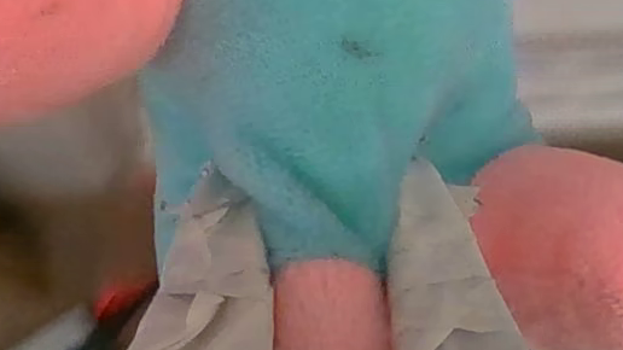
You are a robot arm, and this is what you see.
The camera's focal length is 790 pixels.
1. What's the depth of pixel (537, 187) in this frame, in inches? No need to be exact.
6
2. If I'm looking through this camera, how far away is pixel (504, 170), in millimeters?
151
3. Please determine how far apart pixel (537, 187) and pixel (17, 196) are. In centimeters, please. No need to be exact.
77
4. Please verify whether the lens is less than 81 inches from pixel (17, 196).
Yes
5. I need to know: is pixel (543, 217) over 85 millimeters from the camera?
Yes
